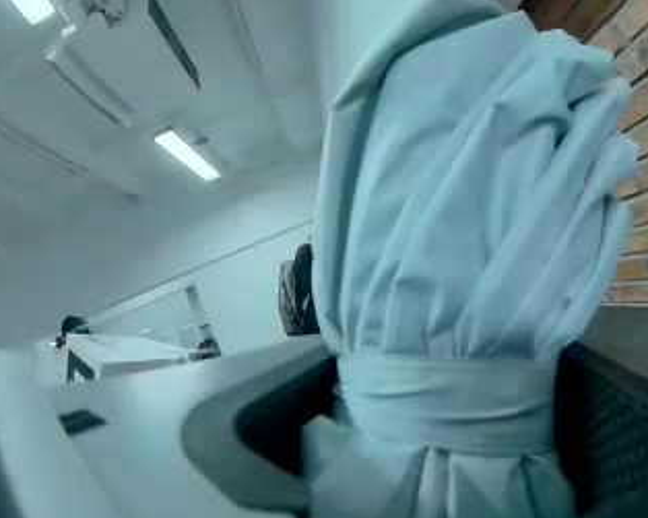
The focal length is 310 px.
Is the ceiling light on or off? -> On
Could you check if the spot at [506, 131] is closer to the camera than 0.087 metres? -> yes
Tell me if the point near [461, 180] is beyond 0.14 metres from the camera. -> no
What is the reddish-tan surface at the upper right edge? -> It is a brick wall.
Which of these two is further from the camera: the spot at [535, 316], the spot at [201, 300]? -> spot at [201, 300]
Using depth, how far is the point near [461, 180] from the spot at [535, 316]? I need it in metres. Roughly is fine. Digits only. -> 0.04
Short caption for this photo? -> Gathered pale blue fabric in a white room
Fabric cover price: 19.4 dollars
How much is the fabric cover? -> The fabric cover costs 19.4 dollars.
